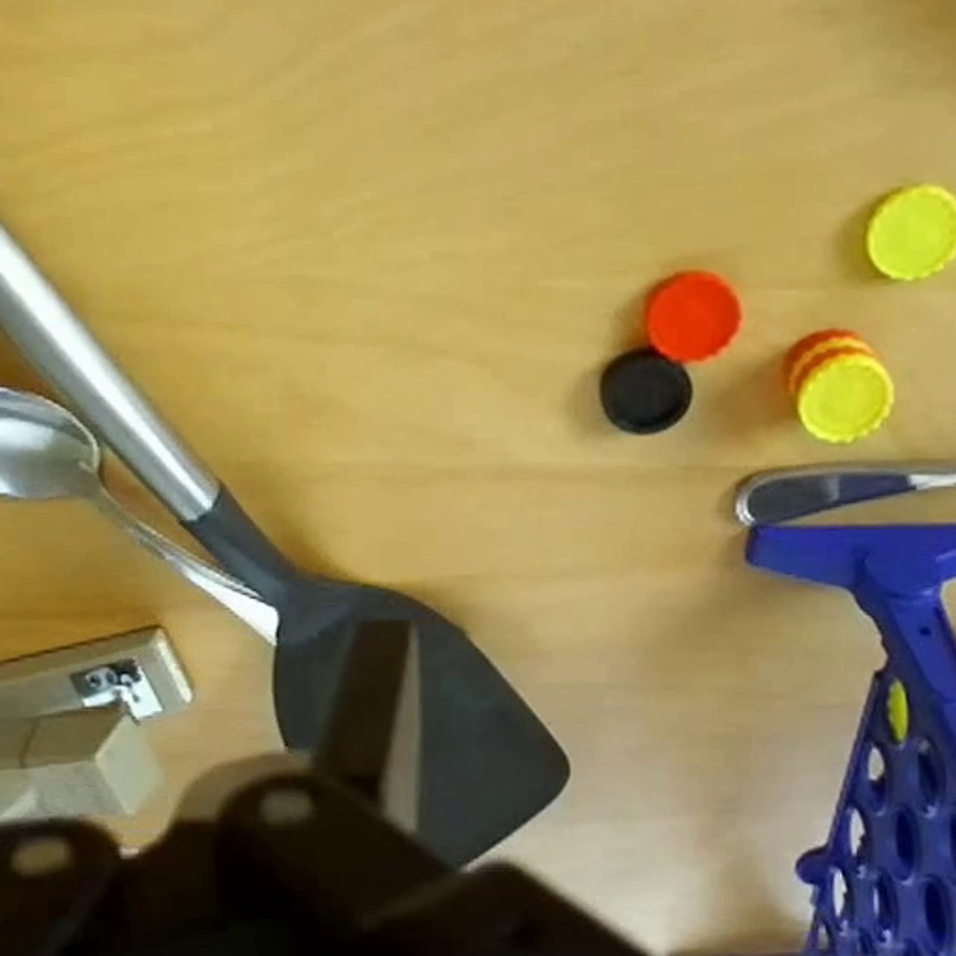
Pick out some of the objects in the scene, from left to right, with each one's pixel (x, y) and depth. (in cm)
1. black game disc: [644, 391], 47.0 cm
2. red game disc: [693, 317], 45.3 cm
3. yellow game disc: [844, 397], 47.0 cm

